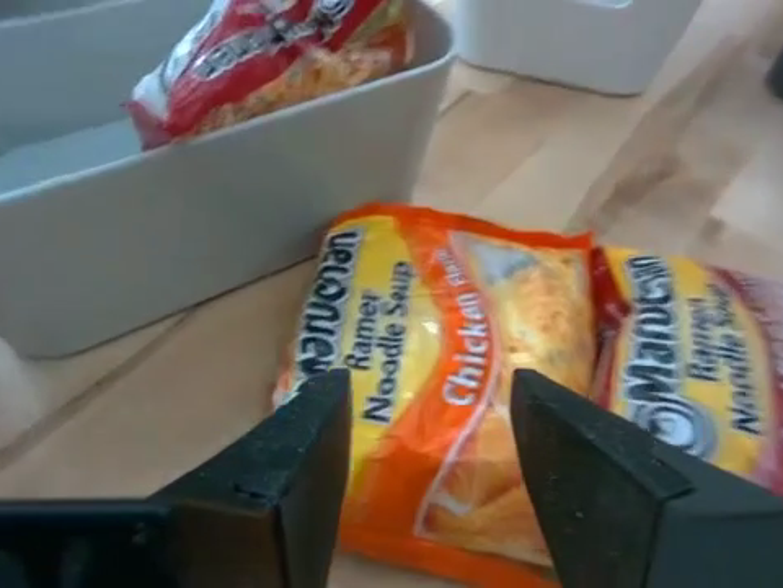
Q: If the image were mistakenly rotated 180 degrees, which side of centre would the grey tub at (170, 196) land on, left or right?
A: right
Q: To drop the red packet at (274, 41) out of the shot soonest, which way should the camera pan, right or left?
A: right
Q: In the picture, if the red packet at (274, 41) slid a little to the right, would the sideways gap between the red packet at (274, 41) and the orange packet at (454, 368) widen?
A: no
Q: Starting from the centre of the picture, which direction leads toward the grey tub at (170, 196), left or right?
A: left
